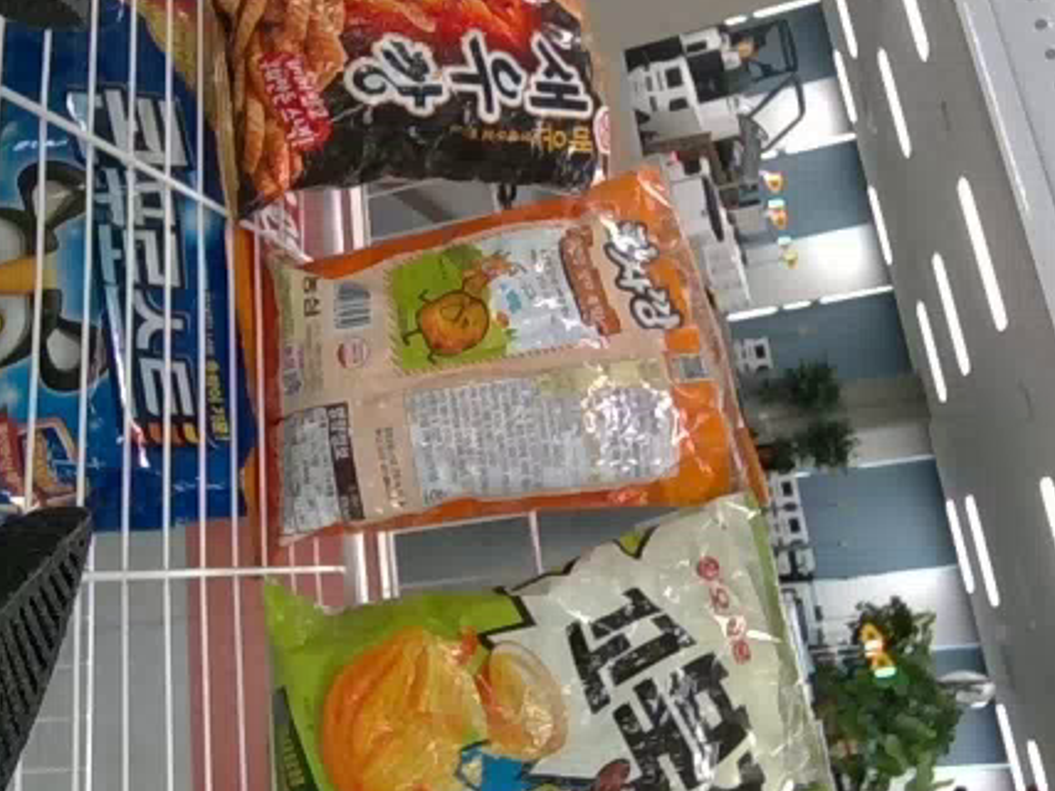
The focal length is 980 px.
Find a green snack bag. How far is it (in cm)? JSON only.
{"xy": [596, 713], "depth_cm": 38.1}
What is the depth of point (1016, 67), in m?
0.442
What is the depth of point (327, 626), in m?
0.410
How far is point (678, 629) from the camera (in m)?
0.397
